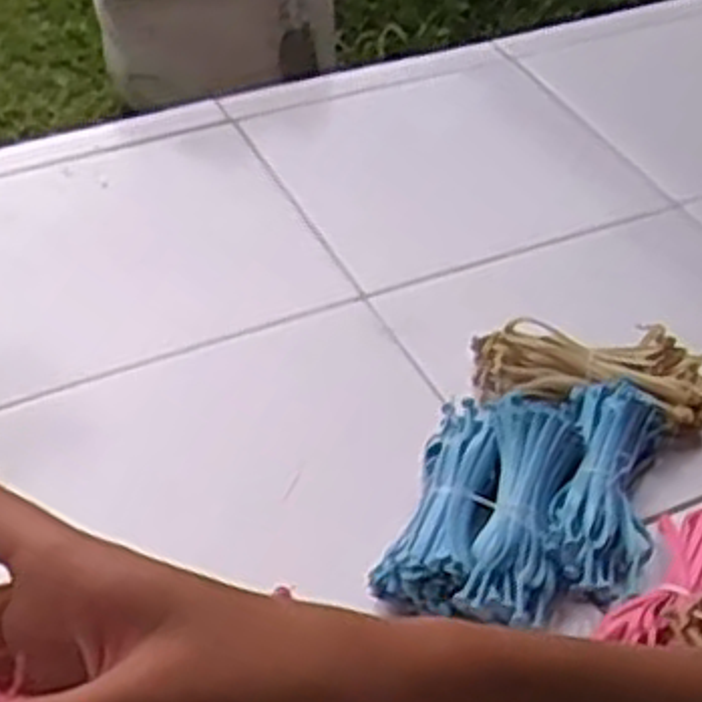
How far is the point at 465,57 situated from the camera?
1.541m

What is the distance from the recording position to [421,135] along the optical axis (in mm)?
1564

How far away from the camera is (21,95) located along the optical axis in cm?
204.7

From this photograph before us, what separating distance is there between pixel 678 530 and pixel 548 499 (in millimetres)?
109

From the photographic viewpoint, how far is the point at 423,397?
1.222m

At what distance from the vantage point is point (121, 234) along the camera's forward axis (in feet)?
4.516

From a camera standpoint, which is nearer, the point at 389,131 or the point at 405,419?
the point at 405,419

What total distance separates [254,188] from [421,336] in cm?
31.7

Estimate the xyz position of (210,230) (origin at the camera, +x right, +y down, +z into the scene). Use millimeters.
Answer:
(-155, -133, 1382)

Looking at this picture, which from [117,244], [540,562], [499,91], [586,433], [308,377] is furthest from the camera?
[499,91]

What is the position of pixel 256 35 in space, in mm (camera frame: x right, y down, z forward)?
(-120, -412, 1640)

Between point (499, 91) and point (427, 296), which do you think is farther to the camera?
point (499, 91)

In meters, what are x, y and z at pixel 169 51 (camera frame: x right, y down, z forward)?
(-0.242, -0.405, 1.713)

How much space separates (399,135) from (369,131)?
0.040m

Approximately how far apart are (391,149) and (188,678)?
135.5 cm

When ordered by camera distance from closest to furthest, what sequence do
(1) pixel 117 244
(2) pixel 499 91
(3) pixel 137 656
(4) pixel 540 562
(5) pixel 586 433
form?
(3) pixel 137 656
(4) pixel 540 562
(5) pixel 586 433
(1) pixel 117 244
(2) pixel 499 91

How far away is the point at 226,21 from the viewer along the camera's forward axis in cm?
162.7

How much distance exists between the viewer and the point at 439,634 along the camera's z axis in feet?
0.956

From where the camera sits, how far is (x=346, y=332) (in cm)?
119.9

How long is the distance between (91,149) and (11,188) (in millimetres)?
106

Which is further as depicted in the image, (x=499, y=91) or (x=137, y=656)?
(x=499, y=91)

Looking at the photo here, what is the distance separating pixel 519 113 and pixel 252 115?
34.3 centimetres

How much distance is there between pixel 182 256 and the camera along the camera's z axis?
1379 millimetres
